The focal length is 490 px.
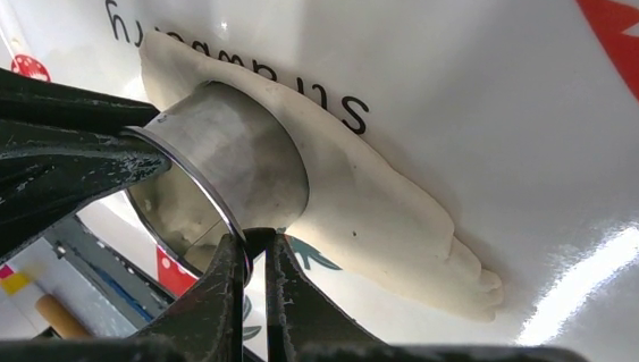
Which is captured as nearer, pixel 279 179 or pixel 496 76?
pixel 496 76

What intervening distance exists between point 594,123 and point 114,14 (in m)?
0.148

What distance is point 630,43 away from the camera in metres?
0.080

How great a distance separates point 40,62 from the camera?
0.230m

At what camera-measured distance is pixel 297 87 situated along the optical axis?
0.131 m

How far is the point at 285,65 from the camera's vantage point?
0.128 m

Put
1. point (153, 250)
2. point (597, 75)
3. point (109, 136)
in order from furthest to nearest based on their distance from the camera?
point (153, 250) > point (109, 136) > point (597, 75)

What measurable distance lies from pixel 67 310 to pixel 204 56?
0.697 metres

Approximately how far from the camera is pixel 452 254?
0.128 m

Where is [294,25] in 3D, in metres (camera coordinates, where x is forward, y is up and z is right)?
(0.118, 0.038, -0.006)

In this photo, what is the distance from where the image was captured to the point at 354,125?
0.415 feet

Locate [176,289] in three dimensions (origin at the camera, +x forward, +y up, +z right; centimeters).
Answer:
(31.0, -7.0, -9.3)

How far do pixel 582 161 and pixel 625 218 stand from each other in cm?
1.4

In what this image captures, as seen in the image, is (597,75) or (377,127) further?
(377,127)

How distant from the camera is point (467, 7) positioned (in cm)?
9.1

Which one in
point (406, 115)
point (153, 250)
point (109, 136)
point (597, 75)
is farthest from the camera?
point (153, 250)

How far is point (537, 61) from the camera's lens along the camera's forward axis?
0.090 meters

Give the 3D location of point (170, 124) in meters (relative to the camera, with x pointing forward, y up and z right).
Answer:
(0.134, 0.016, -0.042)

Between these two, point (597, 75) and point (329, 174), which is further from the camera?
point (329, 174)

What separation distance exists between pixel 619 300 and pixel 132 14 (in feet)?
0.514

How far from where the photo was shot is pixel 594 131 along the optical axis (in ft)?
0.300

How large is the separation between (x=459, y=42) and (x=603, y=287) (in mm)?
62

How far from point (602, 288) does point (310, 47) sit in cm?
8.5
